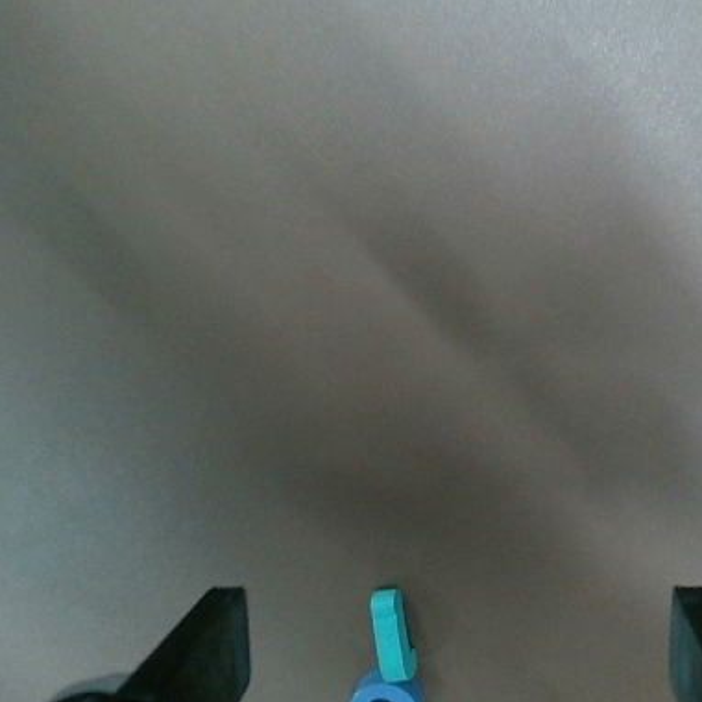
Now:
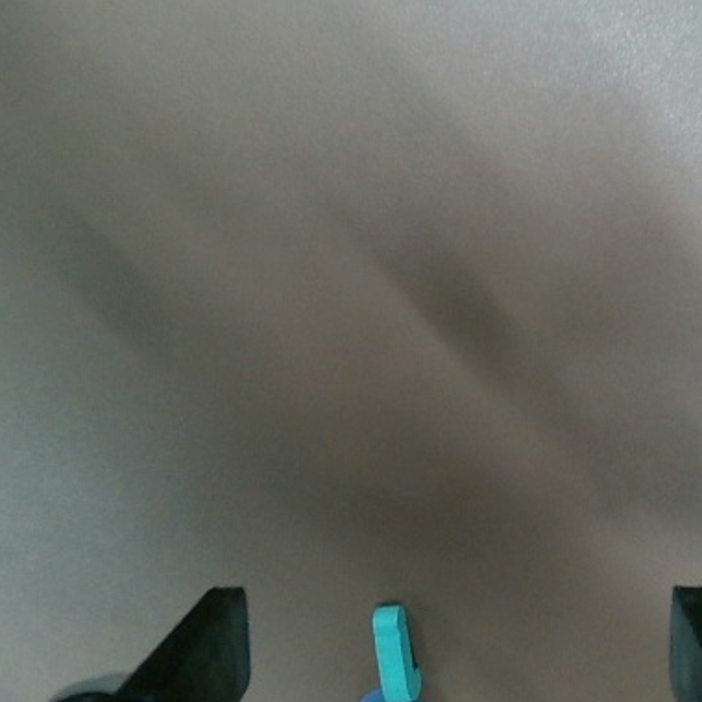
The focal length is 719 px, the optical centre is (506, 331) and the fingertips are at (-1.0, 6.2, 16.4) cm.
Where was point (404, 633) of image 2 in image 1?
[401, 615]
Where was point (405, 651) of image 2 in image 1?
[401, 632]
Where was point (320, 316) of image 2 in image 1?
[320, 313]
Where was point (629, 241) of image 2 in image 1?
[608, 242]
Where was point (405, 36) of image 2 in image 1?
[398, 53]
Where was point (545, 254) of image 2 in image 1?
[531, 255]
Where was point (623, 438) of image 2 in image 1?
[606, 427]
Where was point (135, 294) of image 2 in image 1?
[146, 292]
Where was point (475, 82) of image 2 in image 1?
[464, 95]
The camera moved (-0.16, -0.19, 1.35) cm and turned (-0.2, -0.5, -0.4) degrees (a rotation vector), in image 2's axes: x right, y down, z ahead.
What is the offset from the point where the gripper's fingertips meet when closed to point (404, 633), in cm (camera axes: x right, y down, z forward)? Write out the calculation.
Same point in image 1: (401, 615)
Lens distortion: small
Corrected for the turn = (401, 615) rotated by (0.2, 0.5, 0.4) degrees = (406, 611)
Parallax in y = 611 - 633 = -22 px
Pixels from centre = 611 - 331 = 280 px
Depth = (focal length * move down - pixels from centre * move ahead) / parallax = (719 * (-0.19) - 280 * 1.35) / (-22) = (-136.61 - 378) / (-22) = -514.61 / (-22) = 23.4 cm
Right of the camera = (x - centre x) * depth / focal length = (404 - 506) * 23.4 / 719 = -3.3 cm
Down from the camera = (y - centre y) * depth / focal length = (633 - 331) * 23.4 / 719 = 9.8 cm
From the fingertips = (right, down, depth) - fingertips = (-3.3, 9.8, 23.4) - (-1.0, 6.2, 16.4) = (-2.3, 3.6, 7.0) cm
Between the fingers? no
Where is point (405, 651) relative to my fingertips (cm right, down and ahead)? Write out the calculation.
Same point in image 1: (401, 632)
Lens distortion: small
Corrected for the turn = (401, 632) rotated by (0.2, 0.5, 0.4) degrees = (405, 628)
Parallax in y = 628 - 651 = -23 px
Pixels from centre = 628 - 331 = 297 px
Depth = (focal length * move down - pixels from centre * move ahead) / parallax = (719 * (-0.19) - 297 * 1.35) / (-23) = (-136.61 - 400.95) / (-23) = -537.56 / (-23) = 23.4 cm
Right of the camera = (x - centre x) * depth / focal length = (405 - 506) * 23.4 / 719 = -3.3 cm
Down from the camera = (y - centre y) * depth / focal length = (651 - 331) * 23.4 / 719 = 10.4 cm
From the fingertips = (right, down, depth) - fingertips = (-3.3, 10.4, 23.4) - (-1.0, 6.2, 16.4) = (-2.3, 4.2, 7.0) cm
Between the fingers? no
